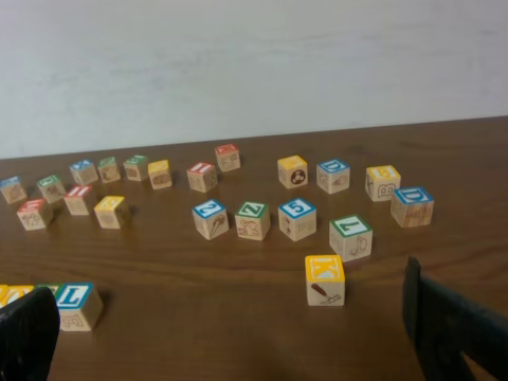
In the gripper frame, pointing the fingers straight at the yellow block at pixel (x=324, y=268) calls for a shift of 8.4 cm to the right and 11.0 cm down.
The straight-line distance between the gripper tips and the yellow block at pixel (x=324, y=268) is 21.5 cm.
